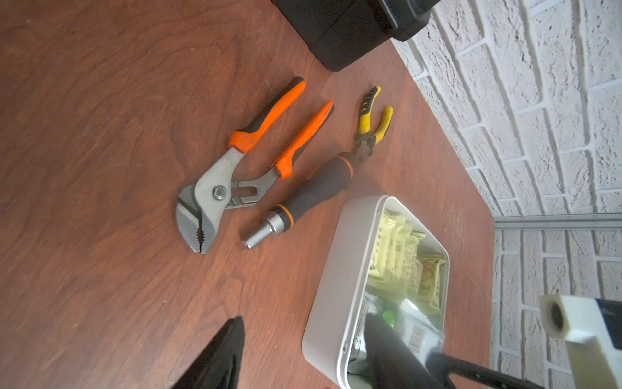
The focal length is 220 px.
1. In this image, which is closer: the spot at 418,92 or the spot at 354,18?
The spot at 354,18.
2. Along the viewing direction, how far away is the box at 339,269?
Somewhere near 0.233 m.
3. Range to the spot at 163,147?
Approximately 0.165 m.
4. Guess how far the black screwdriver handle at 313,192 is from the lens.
0.216 m from the camera.
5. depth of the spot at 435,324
Approximately 0.292 m.
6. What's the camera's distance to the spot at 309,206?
I'd say 0.215 m.
